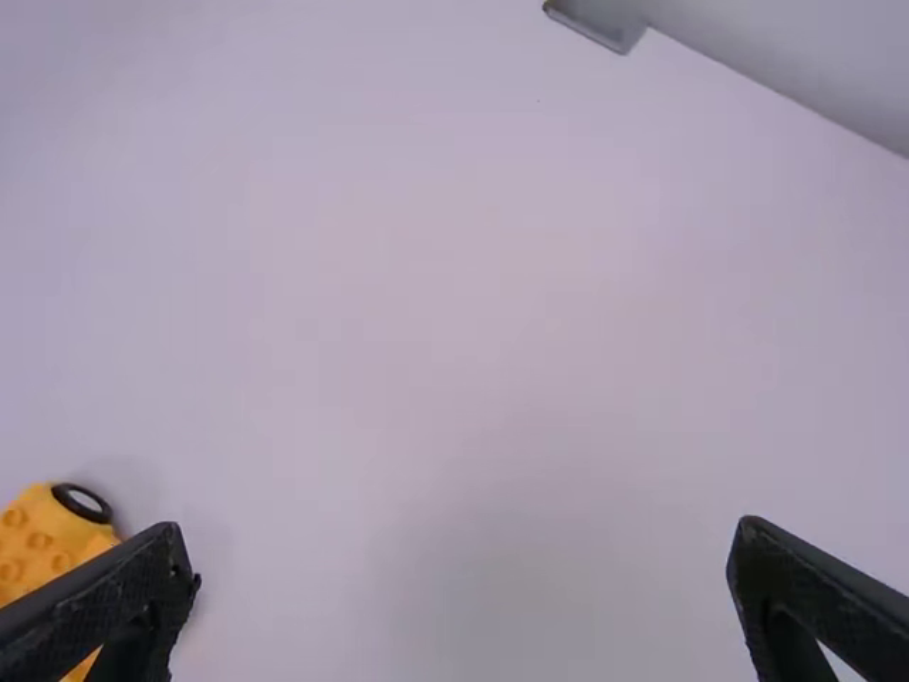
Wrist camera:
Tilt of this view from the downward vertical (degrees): 18°
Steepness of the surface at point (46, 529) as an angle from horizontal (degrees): 20°
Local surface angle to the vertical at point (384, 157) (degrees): 90°
